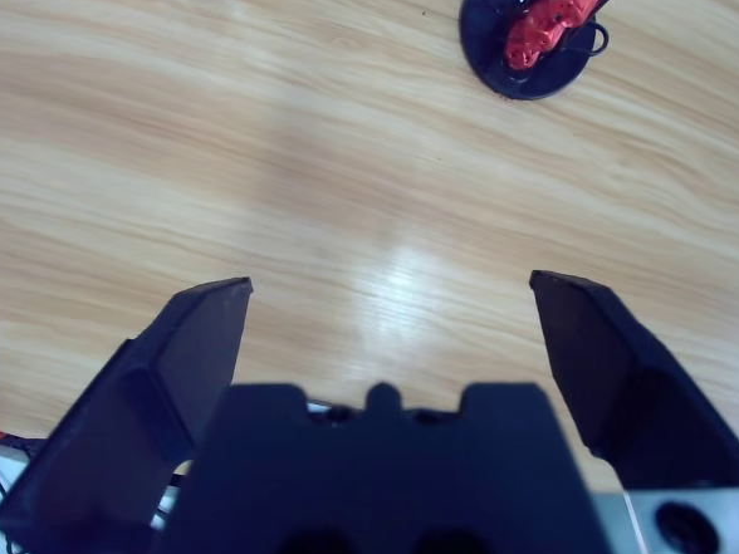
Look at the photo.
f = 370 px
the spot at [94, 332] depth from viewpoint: 12.4 in
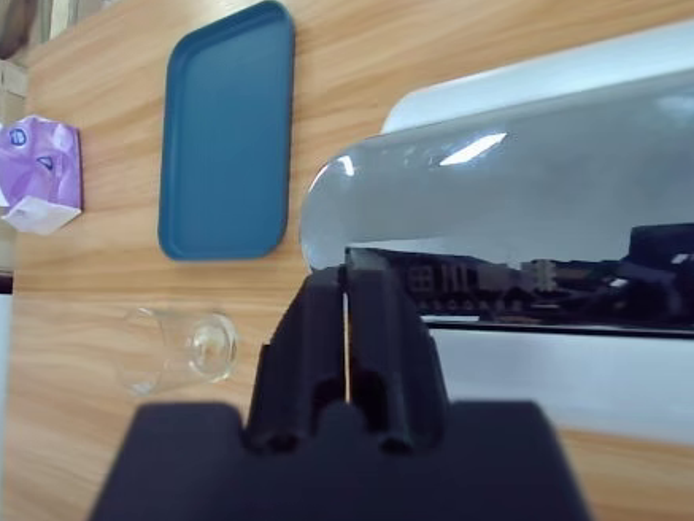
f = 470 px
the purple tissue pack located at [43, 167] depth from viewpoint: 22.9 in
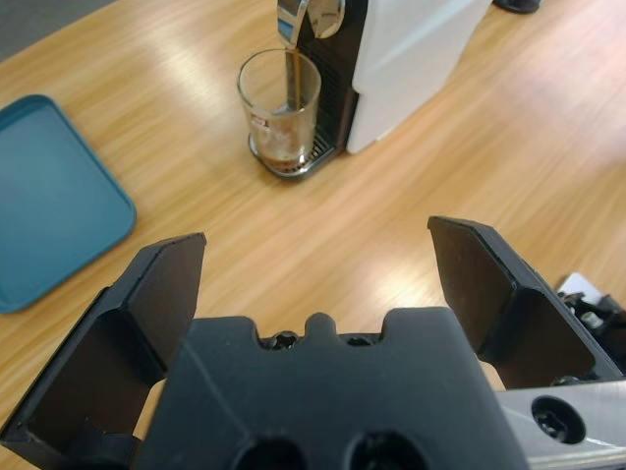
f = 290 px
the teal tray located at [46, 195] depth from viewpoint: 12.8 in
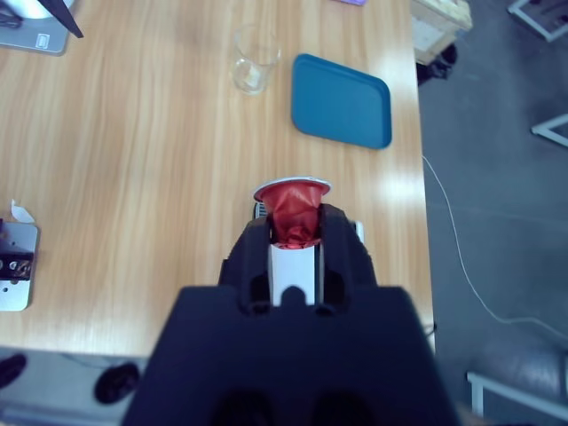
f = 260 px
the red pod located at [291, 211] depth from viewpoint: 4.6 in
